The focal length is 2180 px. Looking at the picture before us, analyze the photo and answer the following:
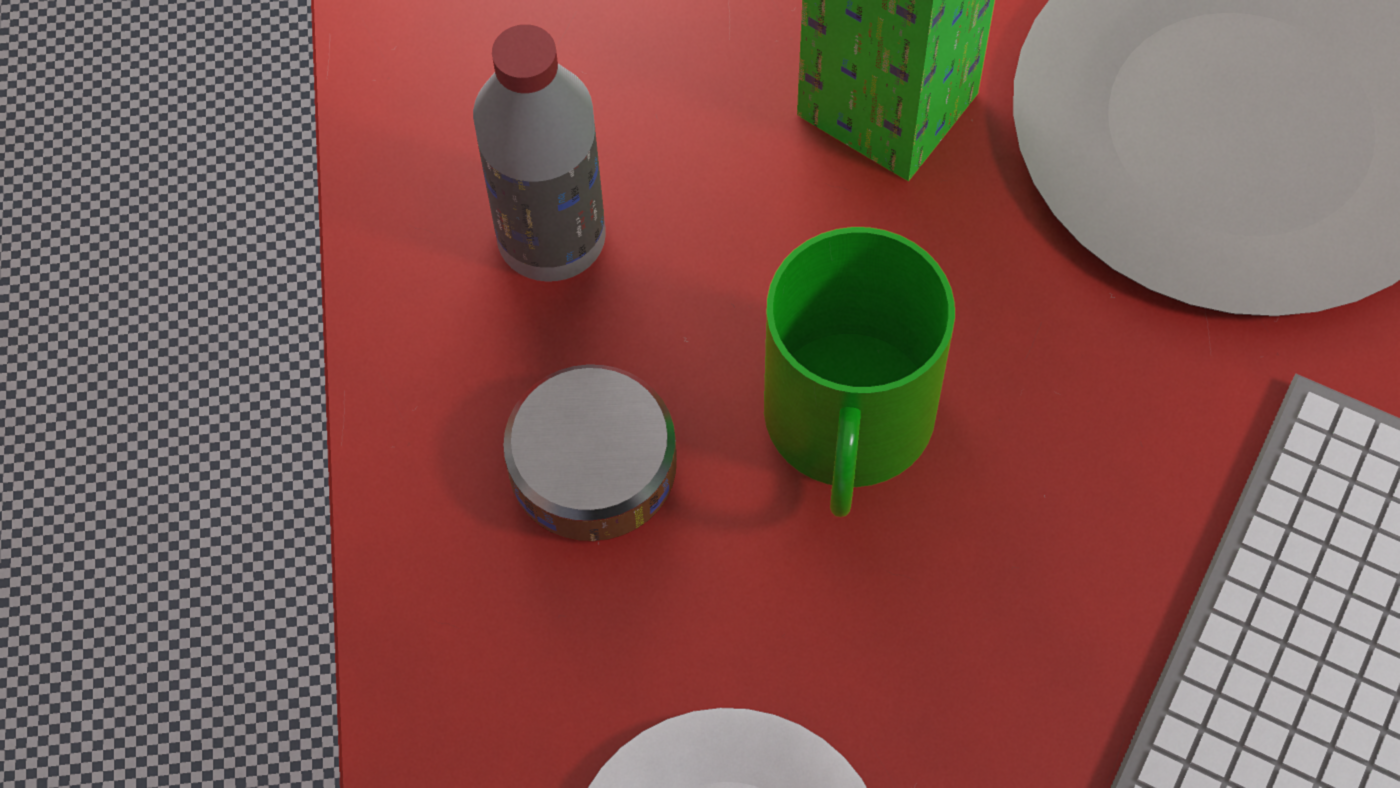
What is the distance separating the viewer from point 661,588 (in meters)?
1.078

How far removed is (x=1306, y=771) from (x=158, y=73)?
62.30 inches

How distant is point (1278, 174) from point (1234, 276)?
0.074 m

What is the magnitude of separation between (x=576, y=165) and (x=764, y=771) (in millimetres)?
306

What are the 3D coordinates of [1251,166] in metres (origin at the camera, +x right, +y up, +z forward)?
(0.297, 0.122, 1.175)

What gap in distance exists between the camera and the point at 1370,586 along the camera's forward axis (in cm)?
105.5

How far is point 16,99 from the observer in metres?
2.244

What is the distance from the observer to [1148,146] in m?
1.181

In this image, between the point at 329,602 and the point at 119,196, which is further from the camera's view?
the point at 119,196

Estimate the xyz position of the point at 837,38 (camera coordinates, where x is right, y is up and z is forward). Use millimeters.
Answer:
(70, 181, 1110)

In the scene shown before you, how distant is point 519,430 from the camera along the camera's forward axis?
3.536ft

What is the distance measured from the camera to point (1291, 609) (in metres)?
1.054

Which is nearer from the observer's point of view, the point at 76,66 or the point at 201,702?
the point at 201,702

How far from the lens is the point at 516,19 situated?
122.8cm

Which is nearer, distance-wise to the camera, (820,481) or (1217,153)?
(820,481)

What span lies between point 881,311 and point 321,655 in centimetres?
101.3

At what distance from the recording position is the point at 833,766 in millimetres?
1022

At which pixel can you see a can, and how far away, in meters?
(590,452), 1.072 meters

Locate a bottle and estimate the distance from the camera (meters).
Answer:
(539, 158), 1.047 meters
